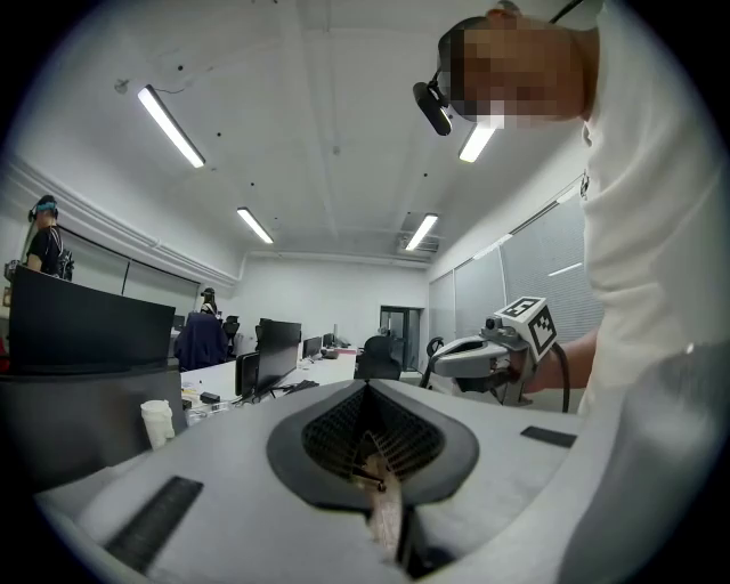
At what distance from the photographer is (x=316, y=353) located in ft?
7.787

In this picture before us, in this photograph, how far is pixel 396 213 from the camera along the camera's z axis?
362.8 centimetres

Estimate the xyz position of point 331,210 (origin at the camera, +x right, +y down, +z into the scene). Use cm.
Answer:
(-71.2, -166.5, 330.4)

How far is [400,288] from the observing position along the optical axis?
450.8cm

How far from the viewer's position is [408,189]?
281.2 centimetres

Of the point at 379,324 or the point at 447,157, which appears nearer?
the point at 447,157

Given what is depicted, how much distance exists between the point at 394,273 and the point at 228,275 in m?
4.242

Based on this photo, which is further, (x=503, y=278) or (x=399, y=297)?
(x=399, y=297)

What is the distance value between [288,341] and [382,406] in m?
1.169

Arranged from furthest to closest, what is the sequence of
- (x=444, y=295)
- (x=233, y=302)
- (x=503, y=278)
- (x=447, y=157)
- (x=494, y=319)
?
1. (x=233, y=302)
2. (x=444, y=295)
3. (x=447, y=157)
4. (x=503, y=278)
5. (x=494, y=319)

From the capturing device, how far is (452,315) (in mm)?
3113

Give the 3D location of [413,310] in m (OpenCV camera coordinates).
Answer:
(1.340, 0.550, 4.762)

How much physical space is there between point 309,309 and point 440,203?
12.885ft

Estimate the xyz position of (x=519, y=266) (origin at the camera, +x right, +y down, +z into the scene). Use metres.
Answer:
(1.801, -0.296, 1.620)

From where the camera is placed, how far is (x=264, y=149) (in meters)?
1.947

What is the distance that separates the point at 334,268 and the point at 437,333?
2.985 m

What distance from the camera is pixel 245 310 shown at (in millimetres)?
3996

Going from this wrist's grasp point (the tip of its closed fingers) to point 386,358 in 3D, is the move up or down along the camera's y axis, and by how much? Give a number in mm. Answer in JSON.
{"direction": "down", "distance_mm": 449}

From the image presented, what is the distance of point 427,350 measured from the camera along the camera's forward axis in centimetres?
154.4

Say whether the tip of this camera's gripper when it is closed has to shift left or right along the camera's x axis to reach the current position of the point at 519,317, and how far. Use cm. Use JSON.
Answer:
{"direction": "right", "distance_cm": 20.7}

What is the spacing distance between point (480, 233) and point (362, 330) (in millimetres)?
3263

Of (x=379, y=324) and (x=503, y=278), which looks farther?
(x=379, y=324)

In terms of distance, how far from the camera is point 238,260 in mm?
4213

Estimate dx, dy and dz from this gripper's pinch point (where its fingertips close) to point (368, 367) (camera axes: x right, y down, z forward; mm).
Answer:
(16, 586, 1259)

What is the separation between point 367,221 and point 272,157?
7.897 ft

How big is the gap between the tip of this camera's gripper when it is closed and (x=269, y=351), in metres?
0.913

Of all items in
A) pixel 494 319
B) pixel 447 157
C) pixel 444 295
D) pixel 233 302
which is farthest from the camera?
pixel 233 302
